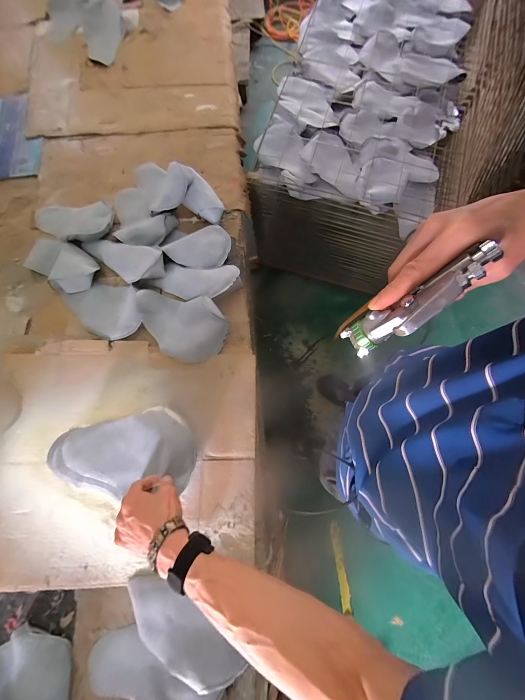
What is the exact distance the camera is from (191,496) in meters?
0.67

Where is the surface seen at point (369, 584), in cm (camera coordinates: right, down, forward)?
(48.6, 103.3, 131.8)

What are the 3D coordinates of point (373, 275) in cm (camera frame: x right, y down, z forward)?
(52.6, -36.6, 124.5)

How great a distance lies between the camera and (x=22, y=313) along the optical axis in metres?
0.78

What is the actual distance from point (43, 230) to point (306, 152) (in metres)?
0.89

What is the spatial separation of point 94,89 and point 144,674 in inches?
67.68

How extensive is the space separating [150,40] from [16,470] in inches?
61.51

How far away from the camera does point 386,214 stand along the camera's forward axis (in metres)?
0.87

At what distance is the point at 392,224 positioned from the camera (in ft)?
2.99

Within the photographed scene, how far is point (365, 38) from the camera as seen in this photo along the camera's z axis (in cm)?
105.0

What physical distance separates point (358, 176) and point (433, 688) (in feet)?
3.52

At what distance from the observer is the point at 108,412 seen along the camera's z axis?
2.285ft

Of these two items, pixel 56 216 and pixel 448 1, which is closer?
pixel 56 216

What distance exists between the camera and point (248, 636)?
31.5cm

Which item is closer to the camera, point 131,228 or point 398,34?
point 131,228

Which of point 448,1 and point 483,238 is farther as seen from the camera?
point 448,1

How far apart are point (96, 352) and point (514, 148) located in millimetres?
1096

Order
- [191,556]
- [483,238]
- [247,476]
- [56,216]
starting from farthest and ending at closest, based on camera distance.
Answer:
[56,216] → [247,476] → [191,556] → [483,238]

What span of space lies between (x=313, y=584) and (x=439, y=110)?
2.04 m

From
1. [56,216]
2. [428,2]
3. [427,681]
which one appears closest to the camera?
[427,681]

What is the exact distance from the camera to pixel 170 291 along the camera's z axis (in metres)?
0.76

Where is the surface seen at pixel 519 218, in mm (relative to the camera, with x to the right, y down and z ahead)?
(203, -105, 198)

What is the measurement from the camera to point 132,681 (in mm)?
601
